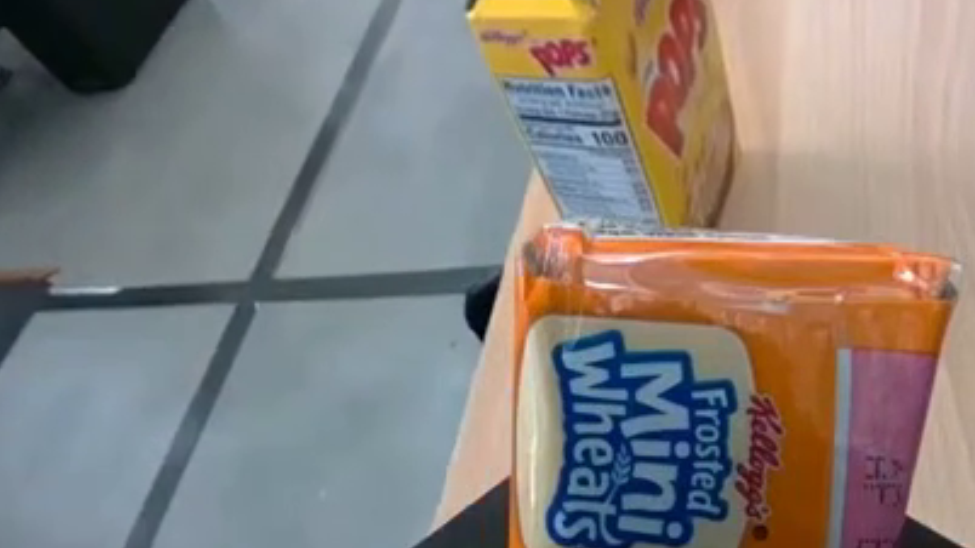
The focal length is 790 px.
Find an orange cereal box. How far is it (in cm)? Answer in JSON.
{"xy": [728, 350], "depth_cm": 6.9}
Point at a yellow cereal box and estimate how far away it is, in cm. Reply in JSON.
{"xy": [588, 10], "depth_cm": 19.0}
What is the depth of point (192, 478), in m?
1.653
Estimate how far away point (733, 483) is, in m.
0.071
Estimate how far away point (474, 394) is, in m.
0.289
